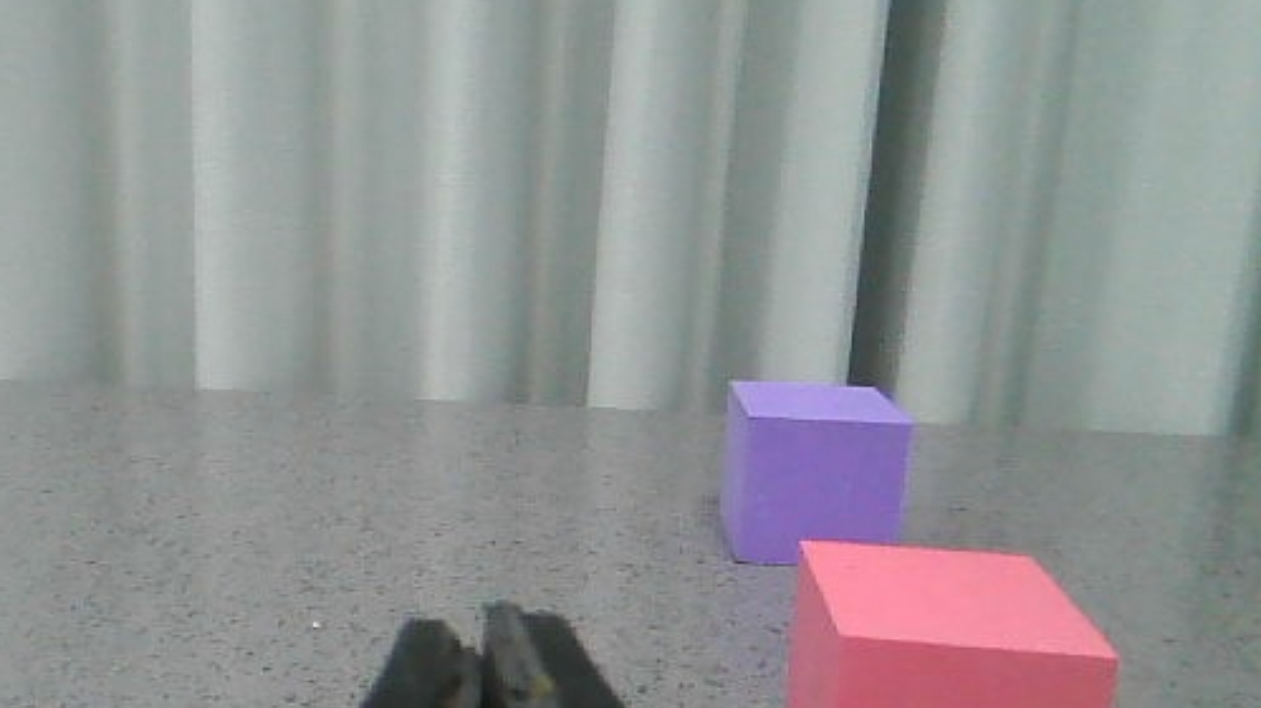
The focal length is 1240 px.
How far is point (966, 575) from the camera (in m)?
0.315
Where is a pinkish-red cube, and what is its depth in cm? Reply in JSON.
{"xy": [948, 676], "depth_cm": 27.8}
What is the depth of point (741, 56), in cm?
68.5
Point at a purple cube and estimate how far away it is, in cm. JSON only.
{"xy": [814, 461], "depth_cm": 47.3}
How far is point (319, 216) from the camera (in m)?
0.726
